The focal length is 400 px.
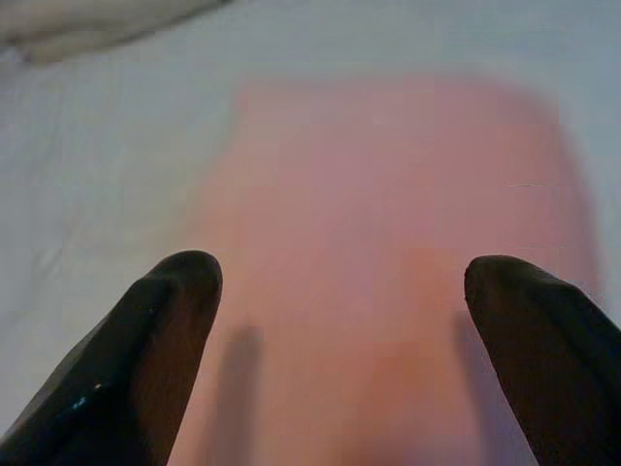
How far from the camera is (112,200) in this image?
0.480 m

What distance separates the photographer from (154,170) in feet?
1.665

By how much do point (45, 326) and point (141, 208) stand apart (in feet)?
0.514

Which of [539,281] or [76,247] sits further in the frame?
[76,247]

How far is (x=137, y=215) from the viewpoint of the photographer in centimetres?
45.1

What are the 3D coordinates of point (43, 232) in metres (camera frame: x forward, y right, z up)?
(0.464, -0.320, 0.002)

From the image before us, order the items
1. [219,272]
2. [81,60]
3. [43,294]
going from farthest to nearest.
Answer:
1. [81,60]
2. [43,294]
3. [219,272]

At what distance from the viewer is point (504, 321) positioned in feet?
0.284

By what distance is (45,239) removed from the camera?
45.5 cm

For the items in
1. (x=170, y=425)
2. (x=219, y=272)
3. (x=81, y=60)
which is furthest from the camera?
(x=81, y=60)

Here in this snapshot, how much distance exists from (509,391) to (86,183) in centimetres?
56.0

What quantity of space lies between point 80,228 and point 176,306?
45.2cm

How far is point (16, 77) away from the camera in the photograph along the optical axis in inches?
35.38

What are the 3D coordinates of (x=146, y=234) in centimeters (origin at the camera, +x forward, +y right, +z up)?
(42.5, -18.1, -0.1)

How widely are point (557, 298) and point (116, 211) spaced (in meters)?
0.481

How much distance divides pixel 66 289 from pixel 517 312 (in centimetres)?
42.5

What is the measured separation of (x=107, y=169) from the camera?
20.98 inches

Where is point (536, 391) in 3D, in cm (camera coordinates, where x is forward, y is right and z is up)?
(7.4, 4.2, -3.0)

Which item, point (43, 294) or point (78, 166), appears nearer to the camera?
point (43, 294)

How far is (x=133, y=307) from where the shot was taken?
0.072m

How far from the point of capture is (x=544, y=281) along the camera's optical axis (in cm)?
8.1

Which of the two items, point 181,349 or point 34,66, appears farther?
point 34,66
